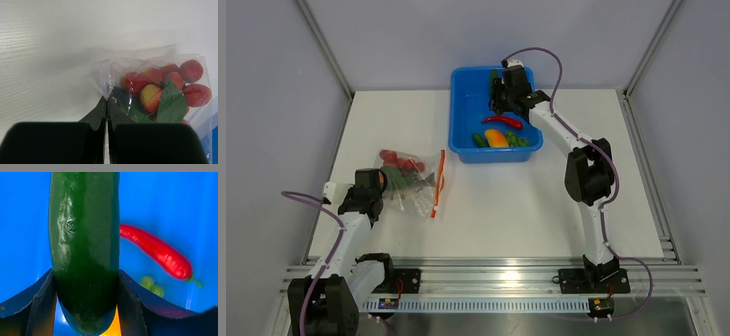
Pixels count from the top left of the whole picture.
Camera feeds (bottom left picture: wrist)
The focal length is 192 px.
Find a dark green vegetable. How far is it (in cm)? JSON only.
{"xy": [84, 217], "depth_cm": 10.8}
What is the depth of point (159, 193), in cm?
28.5
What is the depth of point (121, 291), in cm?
11.7
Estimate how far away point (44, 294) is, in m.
0.096
